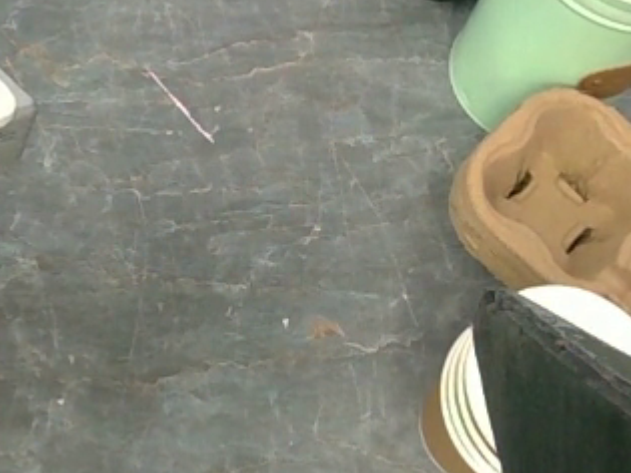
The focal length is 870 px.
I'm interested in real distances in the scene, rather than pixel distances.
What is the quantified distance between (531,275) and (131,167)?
9.48 inches

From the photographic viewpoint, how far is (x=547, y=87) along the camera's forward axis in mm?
504

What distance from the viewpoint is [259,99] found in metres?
0.55

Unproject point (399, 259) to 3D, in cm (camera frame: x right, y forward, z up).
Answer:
(4.9, 52.8, -1.3)

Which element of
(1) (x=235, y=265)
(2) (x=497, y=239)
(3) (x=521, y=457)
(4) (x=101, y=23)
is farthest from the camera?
(4) (x=101, y=23)

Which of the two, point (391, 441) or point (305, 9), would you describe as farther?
point (305, 9)

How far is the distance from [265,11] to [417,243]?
18.6 centimetres

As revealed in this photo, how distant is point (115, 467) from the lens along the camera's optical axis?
0.46m

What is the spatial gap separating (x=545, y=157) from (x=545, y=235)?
44 millimetres

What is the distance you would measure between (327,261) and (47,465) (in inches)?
7.72

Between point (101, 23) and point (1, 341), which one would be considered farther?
point (101, 23)

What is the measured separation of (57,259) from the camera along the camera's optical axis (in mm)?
496

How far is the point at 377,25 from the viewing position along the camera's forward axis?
0.58 meters

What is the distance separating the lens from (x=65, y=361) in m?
0.48

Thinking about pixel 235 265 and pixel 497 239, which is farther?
pixel 235 265

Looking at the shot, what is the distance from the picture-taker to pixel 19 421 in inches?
18.22

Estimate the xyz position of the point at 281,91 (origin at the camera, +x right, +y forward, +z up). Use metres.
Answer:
(-0.023, 0.555, 0.094)

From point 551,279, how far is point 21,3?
371 millimetres

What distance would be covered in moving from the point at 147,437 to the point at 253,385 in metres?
0.07

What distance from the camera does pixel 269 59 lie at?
0.56 m

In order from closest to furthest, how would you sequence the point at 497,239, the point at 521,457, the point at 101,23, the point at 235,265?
the point at 521,457
the point at 497,239
the point at 235,265
the point at 101,23

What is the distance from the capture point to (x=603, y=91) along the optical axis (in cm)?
50.3

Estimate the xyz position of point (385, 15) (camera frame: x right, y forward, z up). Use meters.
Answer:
(0.046, 0.586, 0.149)
